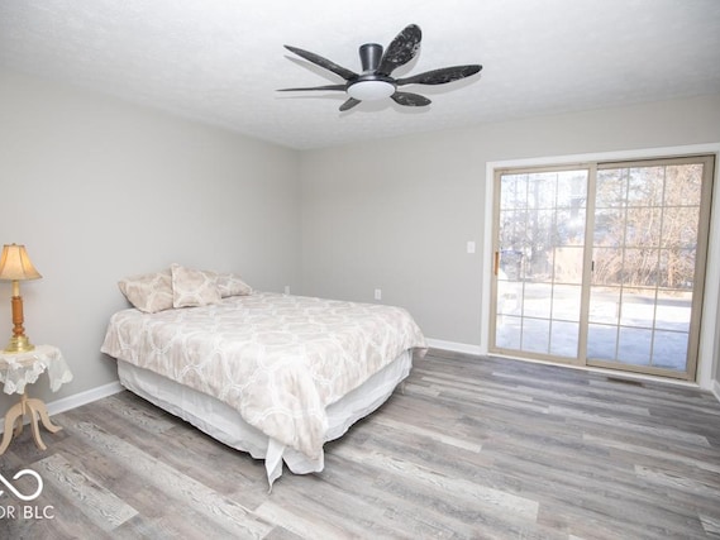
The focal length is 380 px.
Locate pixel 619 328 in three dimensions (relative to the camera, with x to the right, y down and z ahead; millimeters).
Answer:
(2465, 554, 3777)

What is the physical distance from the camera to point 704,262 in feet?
11.1

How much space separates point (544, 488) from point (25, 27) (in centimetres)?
369

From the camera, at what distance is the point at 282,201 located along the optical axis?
16.2 feet

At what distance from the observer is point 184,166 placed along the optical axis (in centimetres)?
360

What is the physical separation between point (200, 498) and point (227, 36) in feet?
8.19

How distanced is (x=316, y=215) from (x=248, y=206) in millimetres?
1041

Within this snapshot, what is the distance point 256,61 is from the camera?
246 centimetres

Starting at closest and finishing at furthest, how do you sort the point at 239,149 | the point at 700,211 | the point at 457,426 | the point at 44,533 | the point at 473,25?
the point at 44,533, the point at 473,25, the point at 457,426, the point at 700,211, the point at 239,149

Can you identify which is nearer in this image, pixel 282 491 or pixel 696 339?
pixel 282 491

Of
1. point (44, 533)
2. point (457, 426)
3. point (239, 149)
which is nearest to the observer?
point (44, 533)

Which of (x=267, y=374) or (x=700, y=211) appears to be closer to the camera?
(x=267, y=374)

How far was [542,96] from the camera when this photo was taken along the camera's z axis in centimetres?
321

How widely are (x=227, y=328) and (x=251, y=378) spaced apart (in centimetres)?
61

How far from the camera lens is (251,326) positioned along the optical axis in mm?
2595

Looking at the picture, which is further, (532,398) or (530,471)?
(532,398)

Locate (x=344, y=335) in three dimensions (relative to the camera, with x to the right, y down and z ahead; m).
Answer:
(-0.10, 0.42, 2.47)

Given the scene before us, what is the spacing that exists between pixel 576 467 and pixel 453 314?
221 cm

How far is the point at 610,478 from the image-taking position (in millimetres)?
2131

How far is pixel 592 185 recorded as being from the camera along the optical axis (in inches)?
146

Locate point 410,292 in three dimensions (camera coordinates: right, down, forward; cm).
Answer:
(59, 27, 457)

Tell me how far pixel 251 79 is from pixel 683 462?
12.0 feet

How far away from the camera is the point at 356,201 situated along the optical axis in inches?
190
